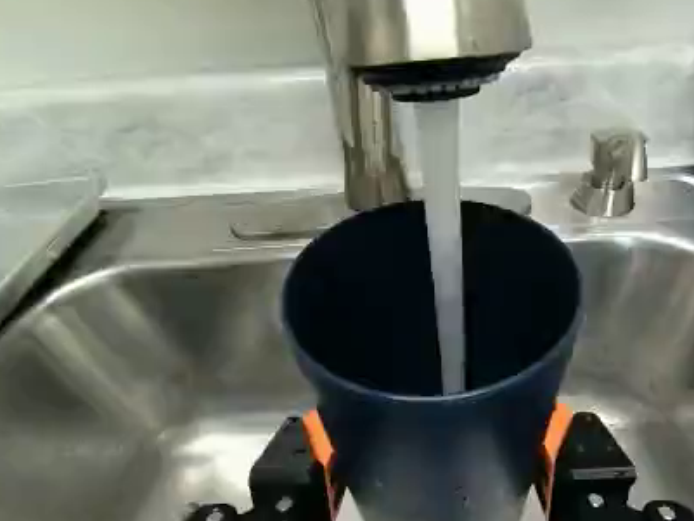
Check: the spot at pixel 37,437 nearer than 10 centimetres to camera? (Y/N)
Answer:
N
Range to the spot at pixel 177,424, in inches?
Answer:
17.1 inches
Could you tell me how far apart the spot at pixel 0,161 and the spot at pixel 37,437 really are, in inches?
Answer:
11.5 inches
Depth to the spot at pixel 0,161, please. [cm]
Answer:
48.7 centimetres
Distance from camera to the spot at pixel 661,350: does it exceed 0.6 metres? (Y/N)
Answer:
N
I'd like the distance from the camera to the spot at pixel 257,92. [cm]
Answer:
42.1 centimetres
